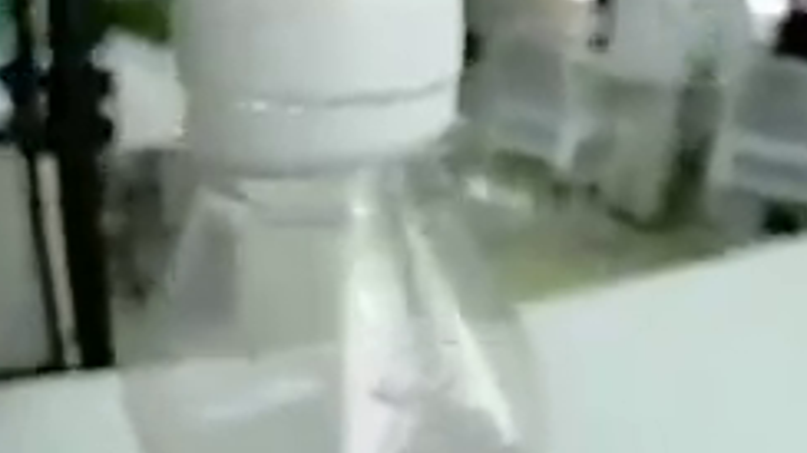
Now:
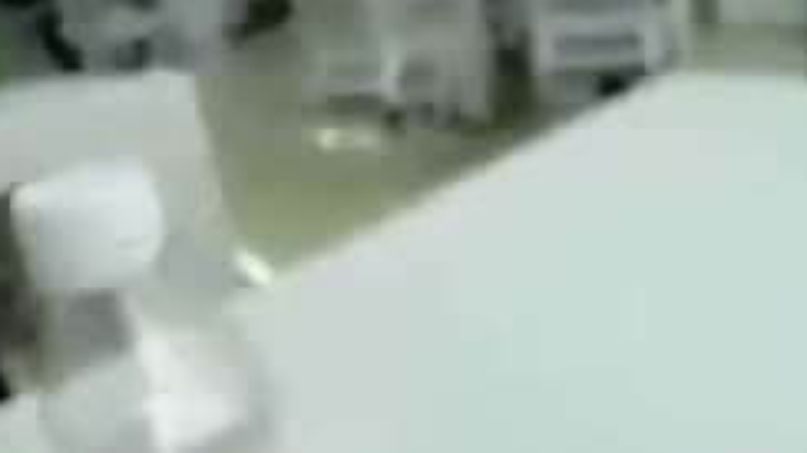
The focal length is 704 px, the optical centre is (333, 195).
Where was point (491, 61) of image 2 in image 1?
[670, 160]
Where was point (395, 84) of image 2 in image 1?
[569, 157]
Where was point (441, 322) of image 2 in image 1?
[627, 427]
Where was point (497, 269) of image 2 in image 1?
[692, 383]
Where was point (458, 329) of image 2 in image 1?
[645, 440]
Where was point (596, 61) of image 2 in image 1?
[771, 187]
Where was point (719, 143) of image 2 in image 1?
out of view
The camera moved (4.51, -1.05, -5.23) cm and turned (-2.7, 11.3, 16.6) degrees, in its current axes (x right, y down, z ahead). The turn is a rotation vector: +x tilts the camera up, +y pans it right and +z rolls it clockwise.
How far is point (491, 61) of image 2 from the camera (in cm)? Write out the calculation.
Same point in image 1: (670, 160)
Lens distortion: too large to triangulate
Depth by eye: about 311.9 cm
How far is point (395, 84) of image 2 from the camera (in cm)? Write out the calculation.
Same point in image 1: (569, 157)
Lens distortion: too large to triangulate
Depth by eye: about 282.1 cm
